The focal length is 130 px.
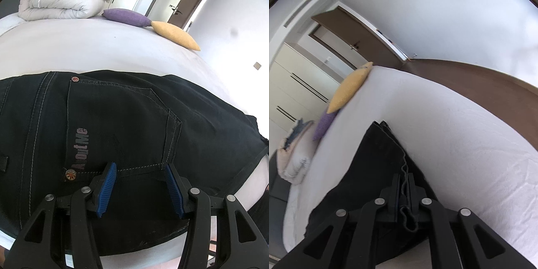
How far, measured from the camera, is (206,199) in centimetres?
6.4

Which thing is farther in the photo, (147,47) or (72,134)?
(147,47)

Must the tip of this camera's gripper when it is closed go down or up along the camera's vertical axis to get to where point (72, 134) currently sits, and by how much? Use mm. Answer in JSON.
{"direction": "up", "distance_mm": 33}

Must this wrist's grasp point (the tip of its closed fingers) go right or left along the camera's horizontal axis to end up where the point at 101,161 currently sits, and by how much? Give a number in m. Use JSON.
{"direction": "left", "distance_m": 0.040}

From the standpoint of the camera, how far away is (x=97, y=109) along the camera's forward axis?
0.151m

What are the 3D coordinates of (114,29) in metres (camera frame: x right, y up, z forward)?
(-0.111, 0.543, 0.496)

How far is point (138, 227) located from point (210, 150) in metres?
0.170

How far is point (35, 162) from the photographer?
0.097 meters

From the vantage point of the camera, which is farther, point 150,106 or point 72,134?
point 150,106

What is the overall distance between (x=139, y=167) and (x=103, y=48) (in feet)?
1.156

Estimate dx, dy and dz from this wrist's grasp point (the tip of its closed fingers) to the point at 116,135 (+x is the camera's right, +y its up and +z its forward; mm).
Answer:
(-26, 32, 20)

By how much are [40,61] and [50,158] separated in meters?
0.248

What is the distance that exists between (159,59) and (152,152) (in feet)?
1.273

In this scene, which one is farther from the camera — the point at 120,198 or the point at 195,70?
the point at 195,70

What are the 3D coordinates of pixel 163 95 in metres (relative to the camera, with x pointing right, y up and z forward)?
(0.049, 0.067, 0.211)

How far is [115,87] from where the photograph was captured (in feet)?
0.589

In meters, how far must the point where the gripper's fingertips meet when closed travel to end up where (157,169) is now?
0.031

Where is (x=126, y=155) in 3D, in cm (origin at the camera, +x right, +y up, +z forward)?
(-0.9, -2.4, 14.6)

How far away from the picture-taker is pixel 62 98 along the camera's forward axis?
136 mm

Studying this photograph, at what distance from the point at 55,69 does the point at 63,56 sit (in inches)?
2.74

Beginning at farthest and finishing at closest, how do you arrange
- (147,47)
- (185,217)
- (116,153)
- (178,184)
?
(147,47)
(116,153)
(178,184)
(185,217)

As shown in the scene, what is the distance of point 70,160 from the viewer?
117mm

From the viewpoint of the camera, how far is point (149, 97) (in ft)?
0.651

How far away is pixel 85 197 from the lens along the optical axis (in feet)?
0.230

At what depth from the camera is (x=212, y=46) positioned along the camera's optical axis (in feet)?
5.076

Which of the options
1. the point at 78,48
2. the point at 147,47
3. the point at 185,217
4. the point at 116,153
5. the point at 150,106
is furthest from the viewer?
the point at 147,47

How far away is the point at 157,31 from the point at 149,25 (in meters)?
0.132
